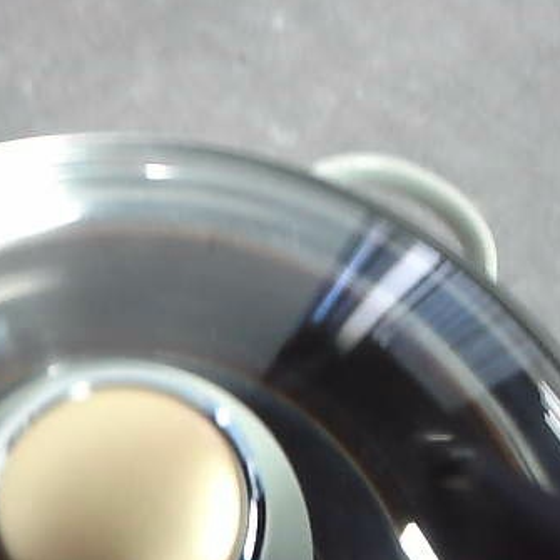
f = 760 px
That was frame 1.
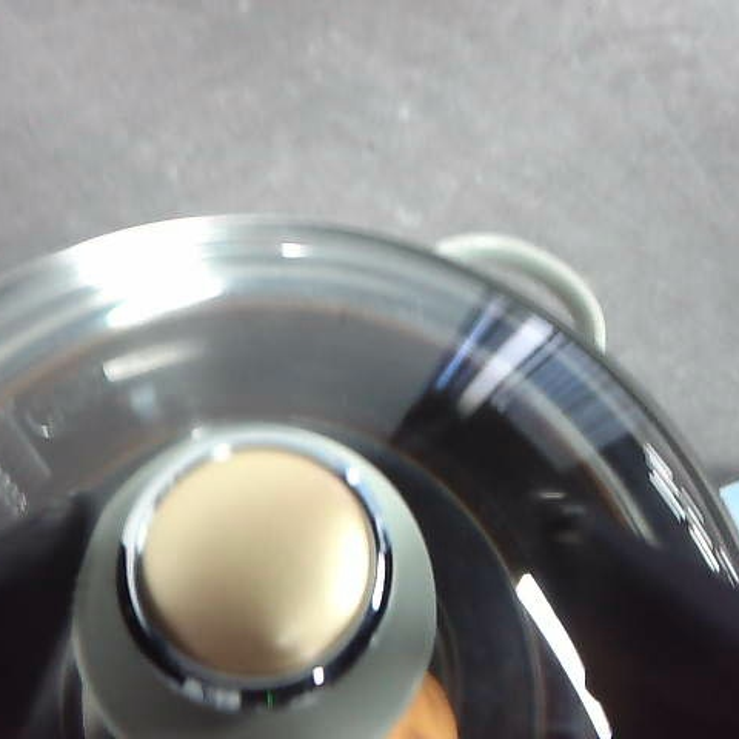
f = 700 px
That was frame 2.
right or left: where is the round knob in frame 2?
left

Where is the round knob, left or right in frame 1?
left

